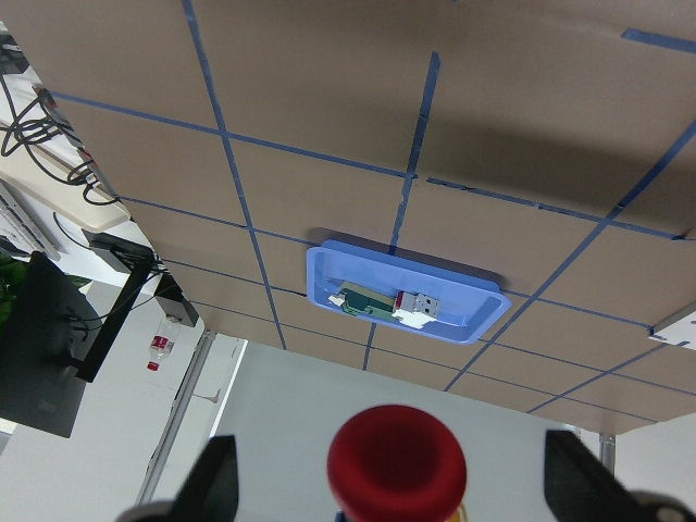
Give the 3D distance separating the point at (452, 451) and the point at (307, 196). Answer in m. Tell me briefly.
Somewhere around 0.598 m.

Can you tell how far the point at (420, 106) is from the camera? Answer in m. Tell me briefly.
Somewhere near 0.512 m.

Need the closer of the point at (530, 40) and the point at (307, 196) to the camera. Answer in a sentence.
The point at (530, 40) is closest.

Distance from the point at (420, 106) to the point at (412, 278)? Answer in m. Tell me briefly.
Somewhere around 0.395 m.

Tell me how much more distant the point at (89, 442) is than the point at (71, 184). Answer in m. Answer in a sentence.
It's 1.474 m farther away.

